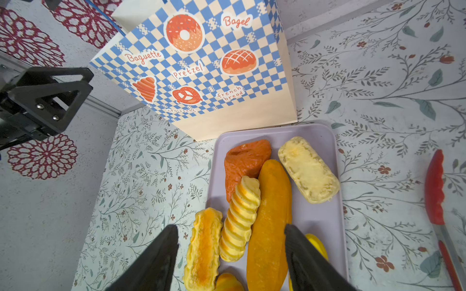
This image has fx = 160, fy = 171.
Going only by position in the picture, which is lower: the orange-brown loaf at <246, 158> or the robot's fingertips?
The robot's fingertips

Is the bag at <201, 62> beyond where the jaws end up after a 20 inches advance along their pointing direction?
No

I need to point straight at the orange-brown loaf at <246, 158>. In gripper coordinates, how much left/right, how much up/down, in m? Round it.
0.03 to the right; 0.09 down

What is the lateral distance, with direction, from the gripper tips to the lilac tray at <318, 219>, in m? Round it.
0.15 to the right

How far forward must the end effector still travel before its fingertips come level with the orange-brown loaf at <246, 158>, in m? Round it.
0.22

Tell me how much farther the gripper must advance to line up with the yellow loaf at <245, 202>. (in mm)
136

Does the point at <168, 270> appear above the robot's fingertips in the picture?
No

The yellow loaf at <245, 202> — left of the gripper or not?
No

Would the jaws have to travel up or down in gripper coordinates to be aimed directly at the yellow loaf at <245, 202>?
down

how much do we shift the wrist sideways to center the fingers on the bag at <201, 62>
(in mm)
41 to the left

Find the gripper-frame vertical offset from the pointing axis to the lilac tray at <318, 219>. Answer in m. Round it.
0.15 down

